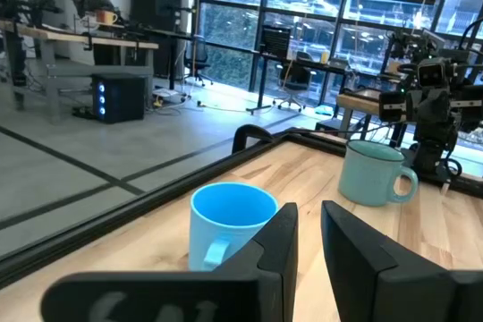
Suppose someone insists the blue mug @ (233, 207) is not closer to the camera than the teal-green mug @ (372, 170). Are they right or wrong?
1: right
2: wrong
2
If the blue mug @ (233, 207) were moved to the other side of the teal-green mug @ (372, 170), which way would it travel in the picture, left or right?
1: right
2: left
1
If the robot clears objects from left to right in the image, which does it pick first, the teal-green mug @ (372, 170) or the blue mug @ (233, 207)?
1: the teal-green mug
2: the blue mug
2
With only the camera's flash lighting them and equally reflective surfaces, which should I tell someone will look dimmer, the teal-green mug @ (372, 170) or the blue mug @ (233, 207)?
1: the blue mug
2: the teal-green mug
2
